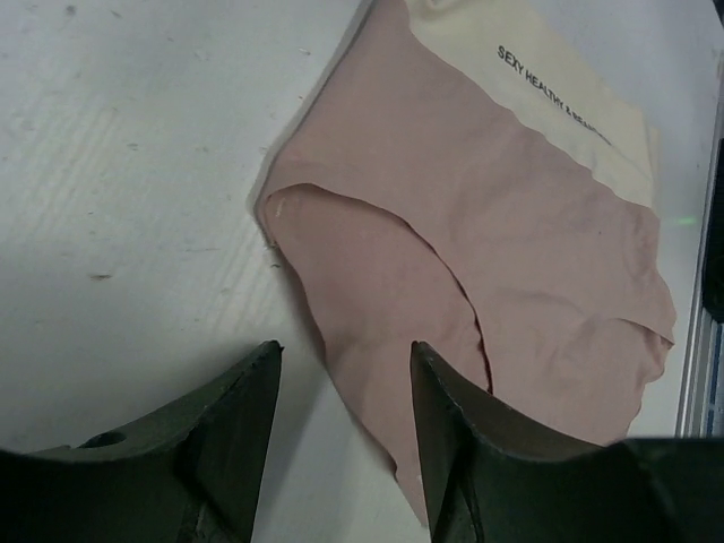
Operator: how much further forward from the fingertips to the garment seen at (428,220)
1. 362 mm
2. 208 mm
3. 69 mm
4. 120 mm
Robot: 3.
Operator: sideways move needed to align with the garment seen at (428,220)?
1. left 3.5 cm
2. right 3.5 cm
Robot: 2.
